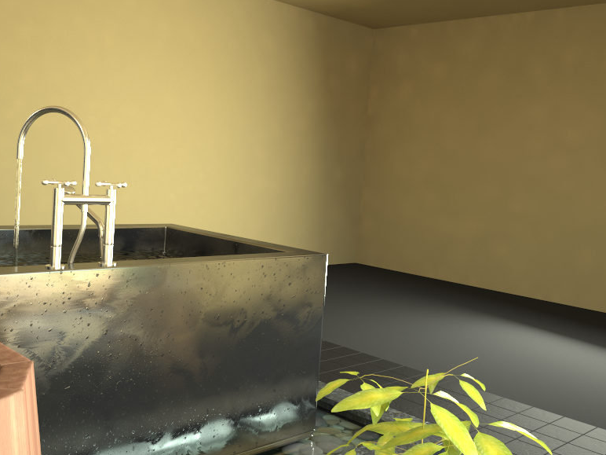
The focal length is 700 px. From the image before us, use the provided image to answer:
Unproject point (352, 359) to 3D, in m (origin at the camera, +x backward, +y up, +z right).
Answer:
(-4.00, -0.75, 0.28)

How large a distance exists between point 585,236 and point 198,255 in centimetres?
424

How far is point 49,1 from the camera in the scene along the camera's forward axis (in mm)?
5195

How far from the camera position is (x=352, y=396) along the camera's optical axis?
22.6 inches

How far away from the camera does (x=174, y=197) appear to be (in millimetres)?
6194

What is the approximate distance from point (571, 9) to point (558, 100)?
810 mm

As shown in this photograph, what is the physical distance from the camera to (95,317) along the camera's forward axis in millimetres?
2025

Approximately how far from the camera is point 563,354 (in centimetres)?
450

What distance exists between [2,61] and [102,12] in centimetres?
92

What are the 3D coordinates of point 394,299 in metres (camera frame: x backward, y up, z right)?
(-5.98, -0.61, 0.78)

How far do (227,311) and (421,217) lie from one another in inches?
207

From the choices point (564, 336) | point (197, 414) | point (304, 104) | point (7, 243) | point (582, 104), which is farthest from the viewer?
point (304, 104)

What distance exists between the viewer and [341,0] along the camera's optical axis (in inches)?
258

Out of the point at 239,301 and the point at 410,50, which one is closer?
the point at 239,301

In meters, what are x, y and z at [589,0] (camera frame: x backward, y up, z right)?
(-5.95, 1.94, 2.46)

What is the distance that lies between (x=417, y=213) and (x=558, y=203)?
1559 millimetres

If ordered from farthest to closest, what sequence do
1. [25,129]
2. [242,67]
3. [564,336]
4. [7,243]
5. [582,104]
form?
[242,67]
[582,104]
[564,336]
[7,243]
[25,129]

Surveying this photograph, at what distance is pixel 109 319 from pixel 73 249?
0.76 feet

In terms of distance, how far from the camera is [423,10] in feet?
22.1

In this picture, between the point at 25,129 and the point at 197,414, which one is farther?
the point at 197,414

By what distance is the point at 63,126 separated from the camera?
5.39 m

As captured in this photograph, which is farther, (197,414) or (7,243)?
(7,243)

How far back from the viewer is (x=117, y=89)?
5.67 m
